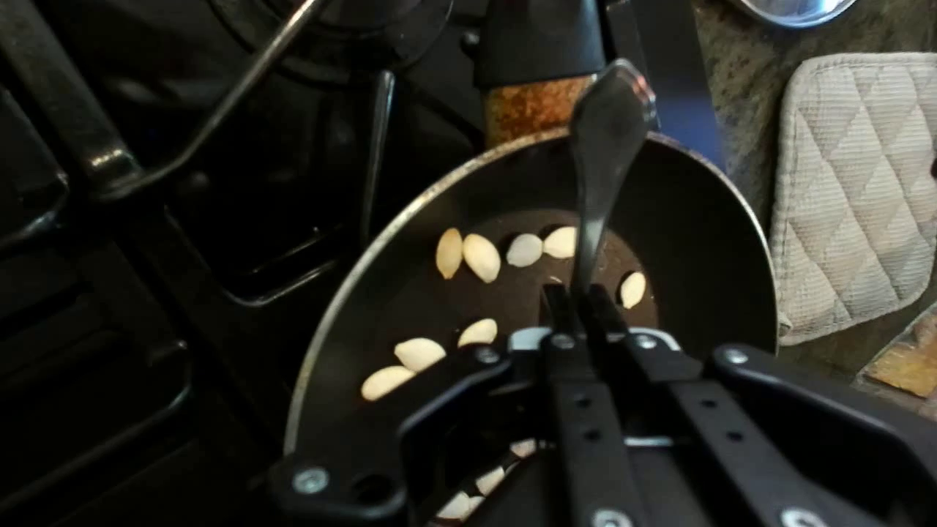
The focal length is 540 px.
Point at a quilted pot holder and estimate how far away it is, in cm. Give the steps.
Location: (856, 197)
Endpoints: (852, 53), (852, 326)
Size in pixels = 326 - 53 = 273 px
Actual size ≈ 20.3 cm
Depth = focal length * actual size / size in pixels = 540 * 20.3 / 273 = 40.2 cm
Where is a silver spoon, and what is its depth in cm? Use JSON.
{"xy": [609, 138], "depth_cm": 13.8}
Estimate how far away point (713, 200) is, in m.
0.208
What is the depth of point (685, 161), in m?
0.193
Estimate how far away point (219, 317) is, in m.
0.195
